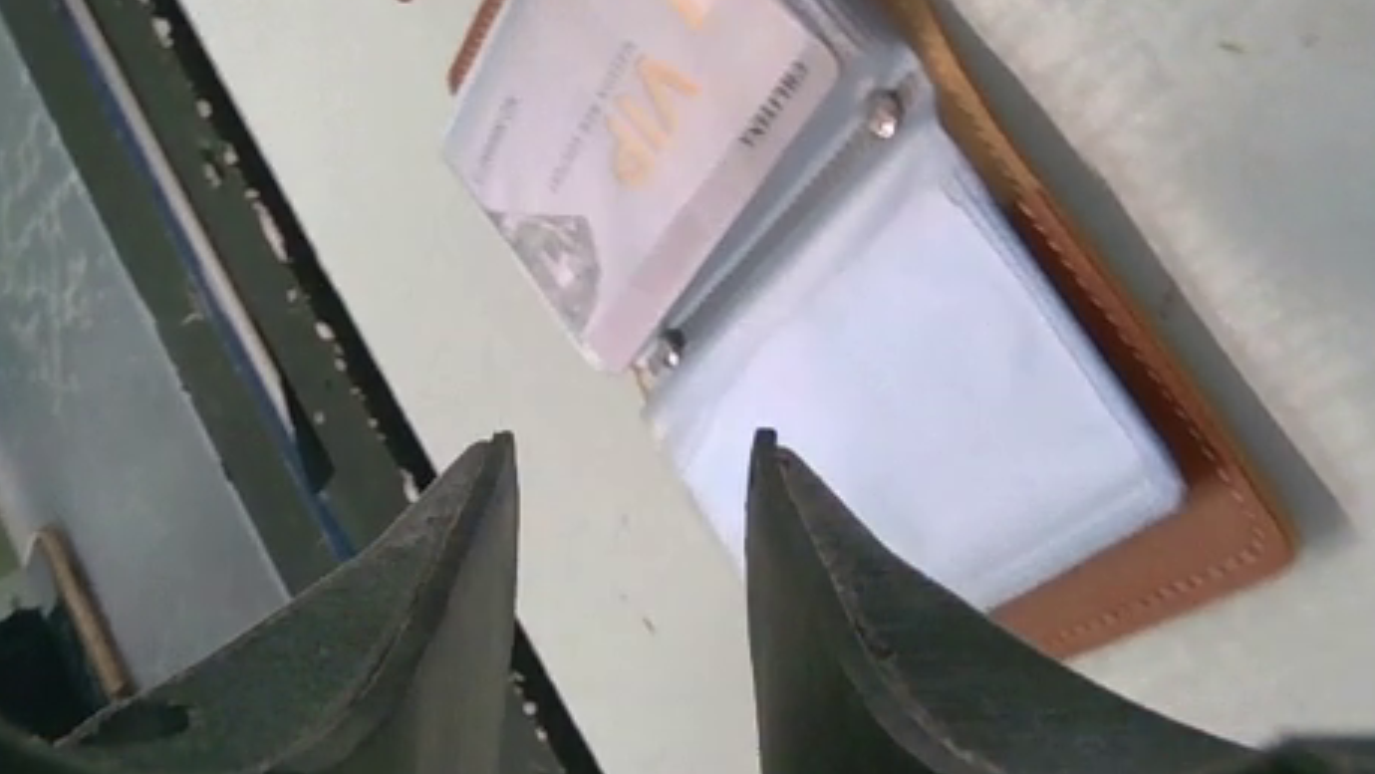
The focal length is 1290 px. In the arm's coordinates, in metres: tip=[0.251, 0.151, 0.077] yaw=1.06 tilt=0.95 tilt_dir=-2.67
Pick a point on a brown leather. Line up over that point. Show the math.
Brown leather: pixel (1215, 545)
Where the gripper would land: (937, 332)
Gap right in the picture ≈ 0.043 m
Gap up in the picture ≈ -0.017 m
Picture right, in the arm's axes = (cos(yaw), sin(yaw)) = (cos(1.06), sin(1.06)) = (0.489, 0.872)
Picture up, in the arm's axes = (-sin(yaw), cos(yaw)) = (-0.872, 0.489)
Move = gap right · picture right + gap up · picture up = 0.043 · (0.489, 0.872) + (-0.017) · (-0.872, 0.489) = (0.036, 0.029) m
Target = tip + move = (0.251, 0.151) + (0.036, 0.029) = (0.287, 0.180) m
Distance to move = √(0.036² + 0.029²) = 0.046 m
Lined up already (within 0.02 m)? 0.046 ≥ 0.02, so no
